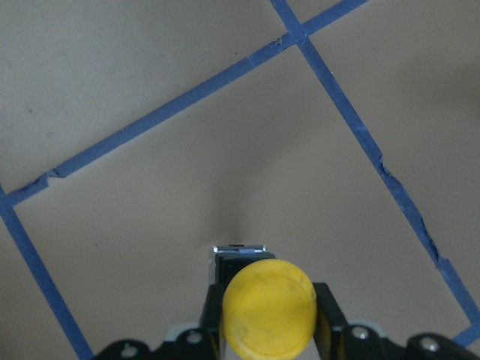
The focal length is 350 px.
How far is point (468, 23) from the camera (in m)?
0.249
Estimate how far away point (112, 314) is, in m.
0.238
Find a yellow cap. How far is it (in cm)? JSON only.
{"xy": [268, 305], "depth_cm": 13.9}
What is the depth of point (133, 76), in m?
0.250
